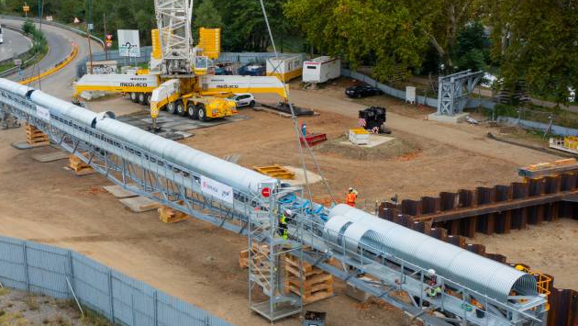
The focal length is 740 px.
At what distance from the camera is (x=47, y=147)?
45.6 metres

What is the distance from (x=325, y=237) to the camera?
22145 millimetres

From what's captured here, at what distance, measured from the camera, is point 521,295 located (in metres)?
18.8

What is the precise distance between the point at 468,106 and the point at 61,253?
4079cm

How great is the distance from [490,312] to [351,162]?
25.1m

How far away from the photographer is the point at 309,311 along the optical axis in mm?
23892

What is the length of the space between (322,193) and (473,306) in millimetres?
18750

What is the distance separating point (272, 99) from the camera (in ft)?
206

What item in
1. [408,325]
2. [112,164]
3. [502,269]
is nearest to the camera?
[502,269]

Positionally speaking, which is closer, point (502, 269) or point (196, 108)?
point (502, 269)

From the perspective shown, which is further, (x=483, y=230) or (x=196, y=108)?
(x=196, y=108)

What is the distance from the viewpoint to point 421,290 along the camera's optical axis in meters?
19.7

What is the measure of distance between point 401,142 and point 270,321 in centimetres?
2564

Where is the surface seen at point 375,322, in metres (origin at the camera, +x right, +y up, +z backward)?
(2.74, -5.07, -23.76)

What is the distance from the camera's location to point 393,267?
21034 mm

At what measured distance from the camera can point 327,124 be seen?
53.5 metres

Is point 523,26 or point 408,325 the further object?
point 523,26

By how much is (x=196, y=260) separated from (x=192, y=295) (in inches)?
134

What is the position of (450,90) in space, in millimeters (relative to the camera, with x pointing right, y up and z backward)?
(11375, 5131, -54308)

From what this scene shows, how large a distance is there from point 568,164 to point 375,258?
21.5 m

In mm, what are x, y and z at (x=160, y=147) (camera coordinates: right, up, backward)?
(-5169, 630, -29516)

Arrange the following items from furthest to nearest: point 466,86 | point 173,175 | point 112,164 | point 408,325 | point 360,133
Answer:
1. point 466,86
2. point 360,133
3. point 112,164
4. point 173,175
5. point 408,325

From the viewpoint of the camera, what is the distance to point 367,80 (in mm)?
67696
